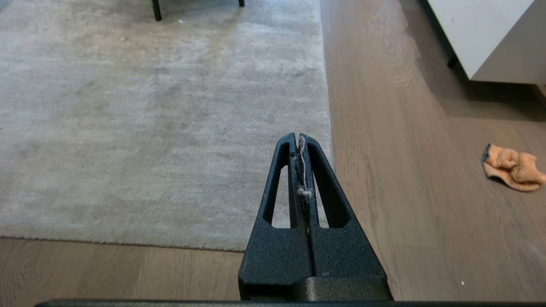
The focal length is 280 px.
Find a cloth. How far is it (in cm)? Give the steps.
Pixel: (513, 167)
Opposite edges: (510, 187), (518, 151)
Span in the image = sqrt((518 - 510)^2 + (187 - 151)^2) = 37 px
Real span: about 11.8 cm
Depth = focal length * real span / span in the image = 280 * 11.8 / 37 = 89.3 cm
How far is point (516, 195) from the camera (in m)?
0.818
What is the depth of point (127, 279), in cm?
66.2
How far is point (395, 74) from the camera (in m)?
1.110
